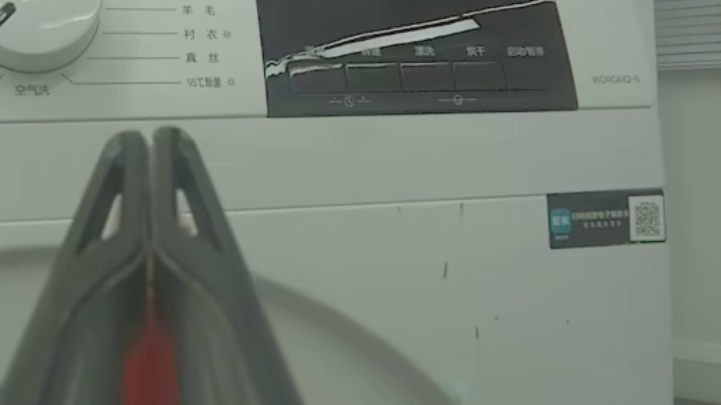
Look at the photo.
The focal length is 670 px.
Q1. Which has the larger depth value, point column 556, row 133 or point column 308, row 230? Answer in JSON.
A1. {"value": "point column 556, row 133"}

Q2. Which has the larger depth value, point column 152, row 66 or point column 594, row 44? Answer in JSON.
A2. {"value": "point column 594, row 44"}

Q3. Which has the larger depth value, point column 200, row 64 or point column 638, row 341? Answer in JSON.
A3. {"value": "point column 638, row 341"}

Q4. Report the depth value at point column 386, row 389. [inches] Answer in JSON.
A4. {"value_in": 13.3}

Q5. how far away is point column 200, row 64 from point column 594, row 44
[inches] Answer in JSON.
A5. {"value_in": 7.9}

